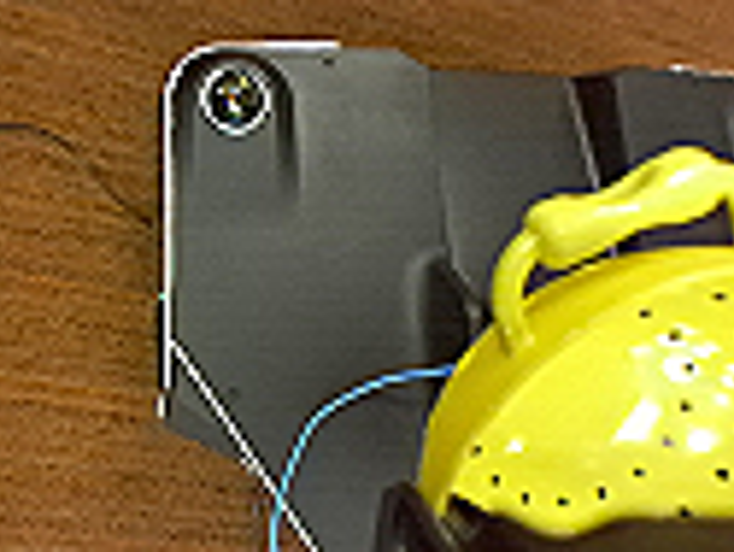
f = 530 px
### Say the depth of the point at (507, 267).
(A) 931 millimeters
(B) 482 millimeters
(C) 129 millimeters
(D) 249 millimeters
C

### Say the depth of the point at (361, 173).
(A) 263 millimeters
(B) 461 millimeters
B

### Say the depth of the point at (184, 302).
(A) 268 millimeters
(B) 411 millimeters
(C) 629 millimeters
B

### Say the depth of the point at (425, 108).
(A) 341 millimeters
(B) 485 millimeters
B

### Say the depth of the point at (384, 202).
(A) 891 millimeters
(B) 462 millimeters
B

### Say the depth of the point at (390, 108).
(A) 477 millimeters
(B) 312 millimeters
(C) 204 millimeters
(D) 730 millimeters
A

